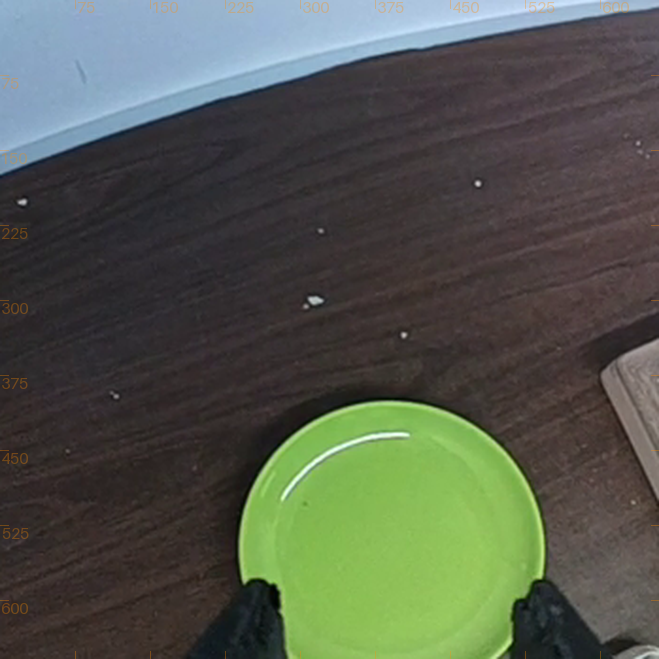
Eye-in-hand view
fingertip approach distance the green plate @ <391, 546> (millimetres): 156
